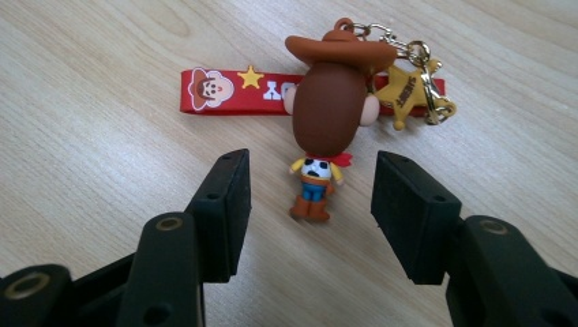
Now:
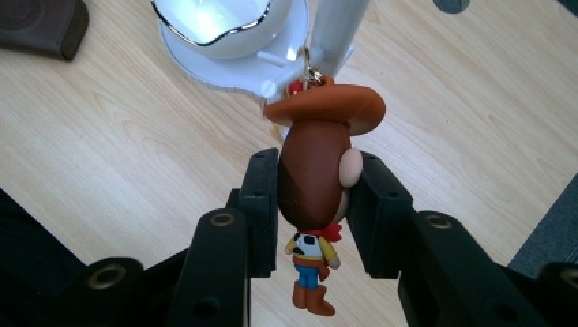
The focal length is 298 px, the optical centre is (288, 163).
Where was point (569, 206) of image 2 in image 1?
out of view
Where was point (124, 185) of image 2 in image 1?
out of view
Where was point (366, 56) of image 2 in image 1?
out of view
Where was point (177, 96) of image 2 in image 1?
out of view
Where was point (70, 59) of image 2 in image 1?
out of view
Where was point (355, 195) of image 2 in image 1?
on the gripper
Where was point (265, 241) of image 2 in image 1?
on the gripper
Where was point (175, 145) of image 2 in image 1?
out of view
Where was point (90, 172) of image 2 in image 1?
out of view
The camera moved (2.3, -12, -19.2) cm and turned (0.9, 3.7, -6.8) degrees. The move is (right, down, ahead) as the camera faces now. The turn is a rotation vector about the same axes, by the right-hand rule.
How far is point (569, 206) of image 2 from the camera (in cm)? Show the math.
Same point in image 1: out of view, so can't triangulate
Depth by eye ~ 108.5 cm
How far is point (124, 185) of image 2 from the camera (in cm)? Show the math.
Same point in image 1: out of view, so can't triangulate
Depth by eye ~ 32.3 cm
